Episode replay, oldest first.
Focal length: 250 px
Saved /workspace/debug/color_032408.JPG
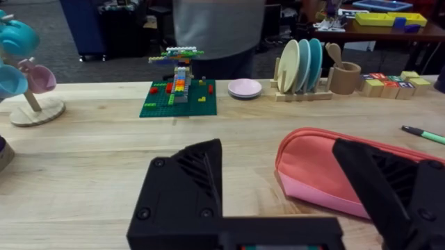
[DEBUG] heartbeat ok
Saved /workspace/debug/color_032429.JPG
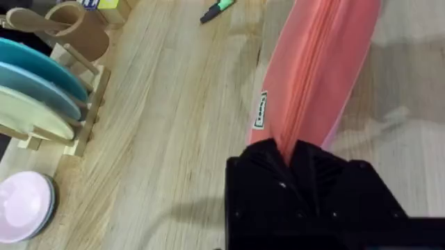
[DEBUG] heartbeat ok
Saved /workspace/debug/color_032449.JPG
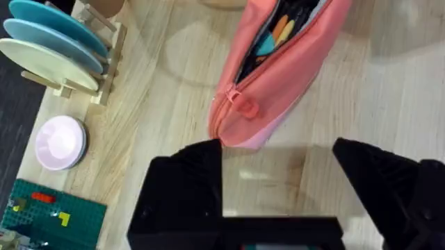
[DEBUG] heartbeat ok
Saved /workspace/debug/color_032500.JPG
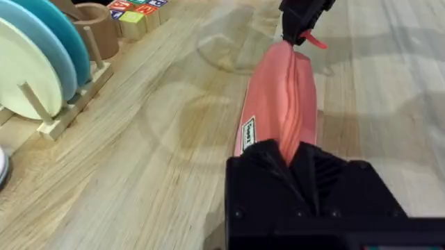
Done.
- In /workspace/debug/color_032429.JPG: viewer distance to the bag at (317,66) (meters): 0.165
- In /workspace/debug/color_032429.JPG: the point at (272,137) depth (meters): 0.168
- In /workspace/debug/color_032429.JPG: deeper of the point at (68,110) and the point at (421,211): point at (68,110)
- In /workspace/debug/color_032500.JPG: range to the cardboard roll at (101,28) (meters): 0.343
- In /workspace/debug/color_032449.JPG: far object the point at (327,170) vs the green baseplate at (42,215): green baseplate at (42,215)
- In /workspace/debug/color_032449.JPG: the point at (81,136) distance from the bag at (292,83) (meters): 0.295
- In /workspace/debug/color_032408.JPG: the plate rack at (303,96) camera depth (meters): 0.565
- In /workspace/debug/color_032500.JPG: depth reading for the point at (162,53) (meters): 0.394
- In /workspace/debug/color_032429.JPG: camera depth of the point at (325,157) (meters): 0.143
